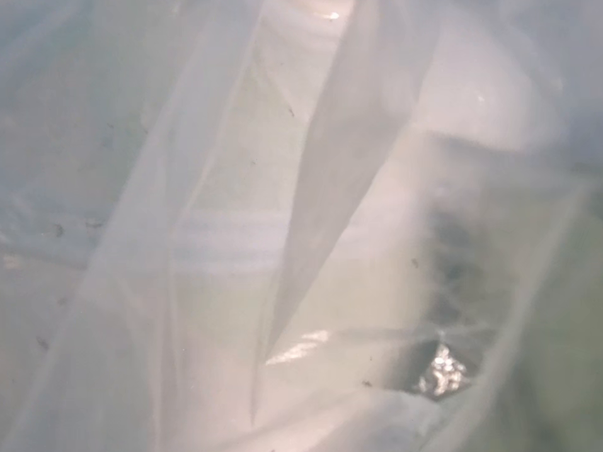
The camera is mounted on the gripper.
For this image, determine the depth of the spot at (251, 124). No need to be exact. About 14 cm
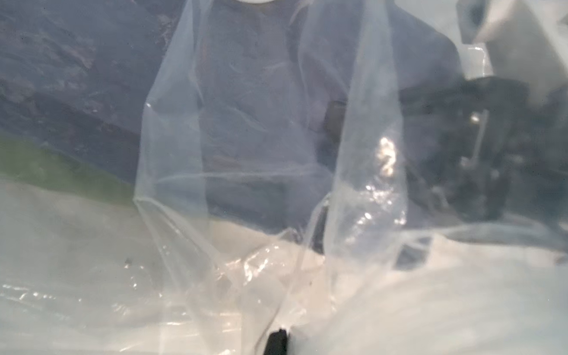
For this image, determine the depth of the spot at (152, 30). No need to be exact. About 16 cm
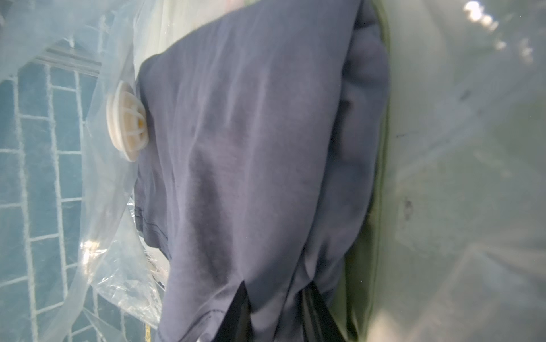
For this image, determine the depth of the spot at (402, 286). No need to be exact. About 8 cm
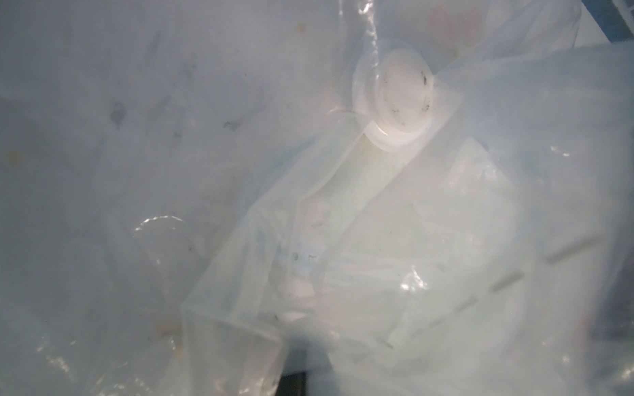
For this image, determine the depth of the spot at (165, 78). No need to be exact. About 9 cm
